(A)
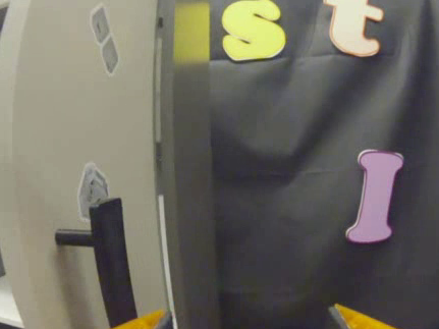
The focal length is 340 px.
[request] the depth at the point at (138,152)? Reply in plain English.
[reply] From where the picture was taken, the point at (138,152) is about 31.2 cm away.
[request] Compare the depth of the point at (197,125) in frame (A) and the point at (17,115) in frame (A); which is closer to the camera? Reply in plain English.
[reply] For the point at (197,125) in frame (A) versus the point at (17,115) in frame (A), closer to the camera is the point at (17,115) in frame (A).
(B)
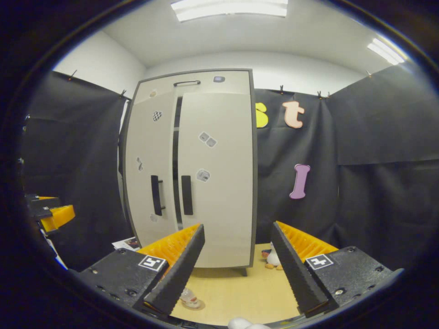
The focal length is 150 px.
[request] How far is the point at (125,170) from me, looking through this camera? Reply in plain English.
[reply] The distance from the camera to the point at (125,170) comes out to 50.4 cm.
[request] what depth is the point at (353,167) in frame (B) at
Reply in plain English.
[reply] The picture puts the point at (353,167) in frame (B) at a depth of 72.6 cm.
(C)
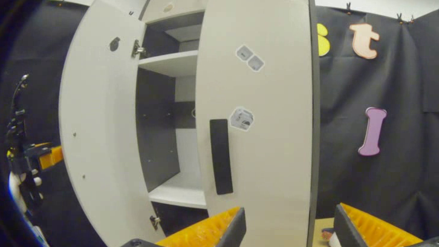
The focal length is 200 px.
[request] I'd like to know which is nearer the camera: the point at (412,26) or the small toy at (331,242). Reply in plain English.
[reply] In the depth comparison of the point at (412,26) and the small toy at (331,242), the closer one is the small toy at (331,242).
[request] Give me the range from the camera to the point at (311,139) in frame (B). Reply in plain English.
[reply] The estimated depth of the point at (311,139) in frame (B) from the camera is 93.7 cm.
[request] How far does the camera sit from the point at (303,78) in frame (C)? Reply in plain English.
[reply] The camera depth at the point at (303,78) in frame (C) is 38.0 cm.
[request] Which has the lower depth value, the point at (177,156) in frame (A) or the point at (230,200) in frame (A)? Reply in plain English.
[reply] The nearer to the camera, of the point at (177,156) in frame (A) and the point at (230,200) in frame (A), is the point at (177,156) in frame (A).
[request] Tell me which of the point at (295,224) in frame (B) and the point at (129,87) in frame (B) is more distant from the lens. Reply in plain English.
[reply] As for the point at (295,224) in frame (B) and the point at (129,87) in frame (B), the farther away is the point at (129,87) in frame (B).
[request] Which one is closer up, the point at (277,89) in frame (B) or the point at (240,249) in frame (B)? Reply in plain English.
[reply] Of the point at (277,89) in frame (B) and the point at (240,249) in frame (B), the camera is closer to the point at (240,249) in frame (B).
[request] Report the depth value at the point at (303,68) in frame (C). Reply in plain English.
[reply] The point at (303,68) in frame (C) has a depth from the camera of 37.8 cm.
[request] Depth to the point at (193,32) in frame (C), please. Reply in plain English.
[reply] The camera sees the point at (193,32) in frame (C) at a depth of 65.5 cm.
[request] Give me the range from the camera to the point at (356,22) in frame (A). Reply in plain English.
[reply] The distance from the camera to the point at (356,22) in frame (A) is 84.8 cm.
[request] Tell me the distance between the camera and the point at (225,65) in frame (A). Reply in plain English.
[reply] The camera sees the point at (225,65) in frame (A) at a depth of 87.3 cm.
